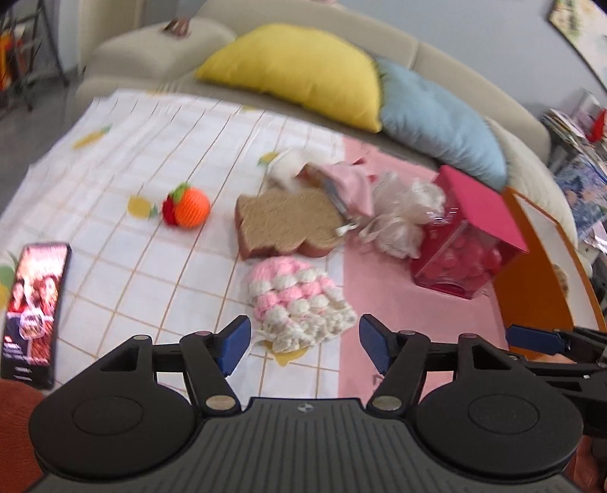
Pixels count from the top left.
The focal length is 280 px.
Depth of the orange knitted ball at (188, 208) from the viewer?
A) 279 millimeters
B) 111 millimeters
C) 176 millimeters
A

What's the straight distance from point (296, 132) over to the pink cloth at (351, 186)?
A) 235 millimeters
B) 340 millimeters
C) 162 millimeters
A

What distance separates the pink mat at (410, 315) from the camera?
A) 657 millimeters
B) 155 millimeters
C) 320 millimeters
C

What distance separates point (170, 189) from the camera?
A) 649 millimeters
B) 2466 millimeters
C) 333 millimeters
D) 1265 millimeters
C

Give me the range from the camera to the checked tablecloth at (114, 197).
A) 992 millimeters
B) 297 millimeters
C) 543 millimeters
B

